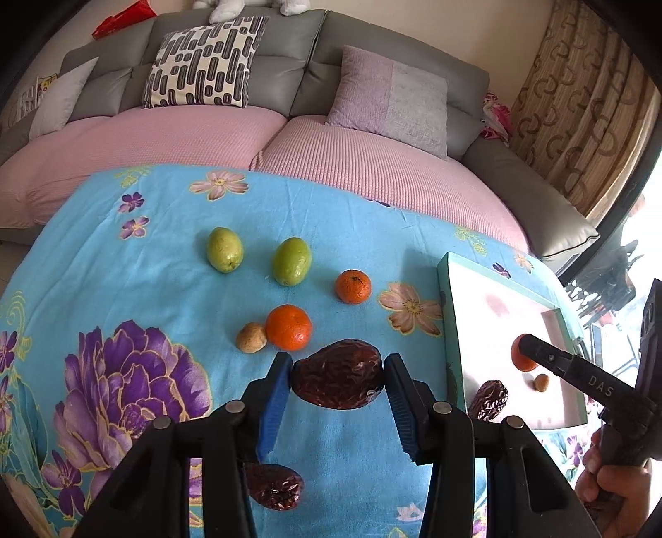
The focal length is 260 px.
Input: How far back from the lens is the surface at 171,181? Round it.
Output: 29 centimeters.
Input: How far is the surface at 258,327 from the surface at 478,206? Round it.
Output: 59 centimeters.
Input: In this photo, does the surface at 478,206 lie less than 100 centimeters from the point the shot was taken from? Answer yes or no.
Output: Yes.
